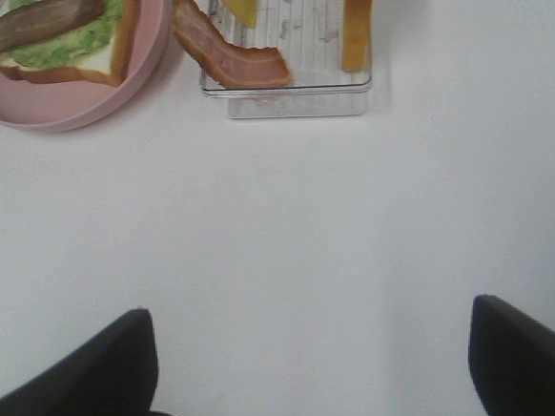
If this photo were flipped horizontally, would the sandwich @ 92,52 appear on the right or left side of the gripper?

right

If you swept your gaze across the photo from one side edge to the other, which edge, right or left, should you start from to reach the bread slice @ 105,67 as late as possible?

right

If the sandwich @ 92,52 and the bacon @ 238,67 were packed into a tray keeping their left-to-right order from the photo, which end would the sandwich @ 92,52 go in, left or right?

left

